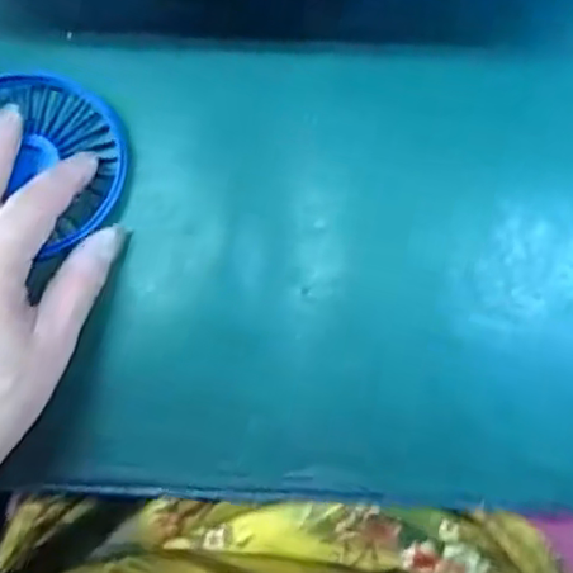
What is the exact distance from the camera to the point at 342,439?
35.1 centimetres

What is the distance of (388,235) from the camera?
34.7cm

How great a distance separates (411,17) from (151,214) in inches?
6.57

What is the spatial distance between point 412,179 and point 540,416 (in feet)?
0.411

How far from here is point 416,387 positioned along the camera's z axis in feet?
1.143

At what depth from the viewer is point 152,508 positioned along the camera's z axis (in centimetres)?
39.6

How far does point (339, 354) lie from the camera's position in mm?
351

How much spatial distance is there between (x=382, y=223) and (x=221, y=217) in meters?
0.080

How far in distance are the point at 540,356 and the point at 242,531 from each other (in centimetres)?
16.1

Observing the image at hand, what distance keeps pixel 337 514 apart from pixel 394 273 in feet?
0.413

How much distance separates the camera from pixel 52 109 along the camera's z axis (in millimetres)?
365

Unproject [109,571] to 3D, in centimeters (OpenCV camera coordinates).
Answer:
(-6.2, 10.0, 30.0)

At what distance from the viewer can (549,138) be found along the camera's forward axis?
340 millimetres

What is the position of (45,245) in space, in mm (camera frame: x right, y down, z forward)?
(-104, -21, 335)

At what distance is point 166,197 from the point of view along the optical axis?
14.36 inches

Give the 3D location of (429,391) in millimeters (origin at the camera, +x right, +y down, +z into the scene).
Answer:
(68, 47, 347)

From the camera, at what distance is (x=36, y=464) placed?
0.352 m

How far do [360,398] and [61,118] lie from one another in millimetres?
200
